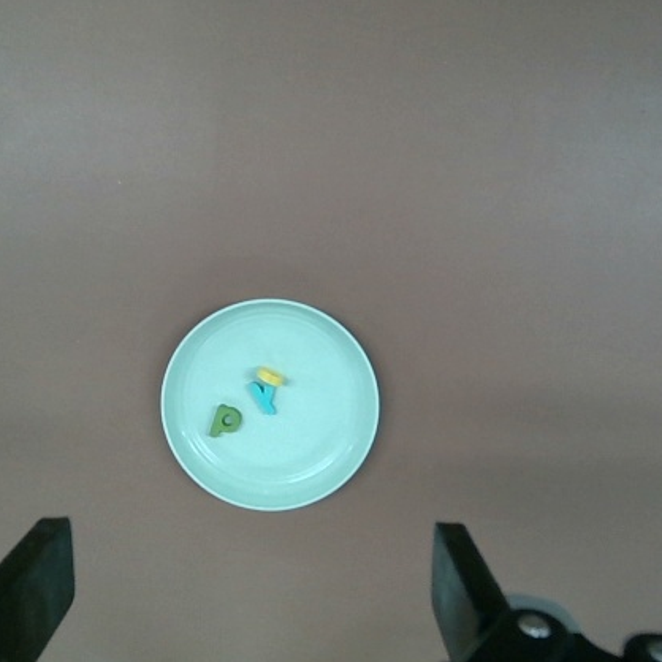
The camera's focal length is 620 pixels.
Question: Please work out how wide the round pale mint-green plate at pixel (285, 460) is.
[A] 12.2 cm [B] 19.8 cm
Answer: [B]

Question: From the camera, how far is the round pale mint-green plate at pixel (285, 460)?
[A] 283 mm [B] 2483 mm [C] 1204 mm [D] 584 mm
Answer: [D]

